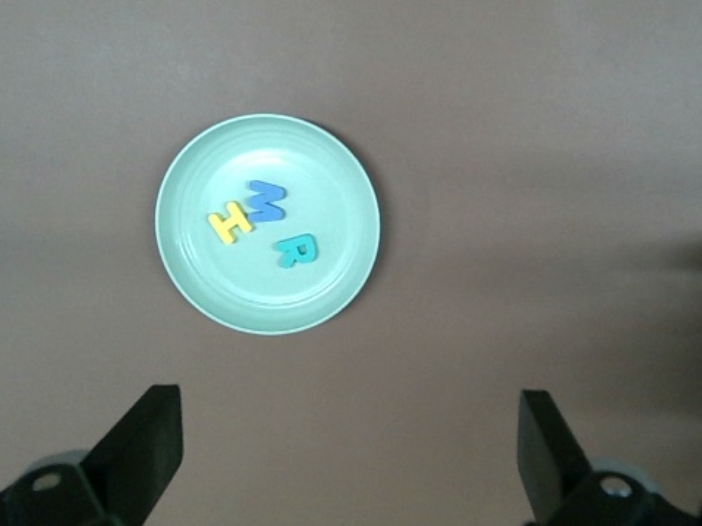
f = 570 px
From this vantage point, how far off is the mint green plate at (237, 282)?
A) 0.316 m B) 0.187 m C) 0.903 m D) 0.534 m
D
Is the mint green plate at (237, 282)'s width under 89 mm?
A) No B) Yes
A
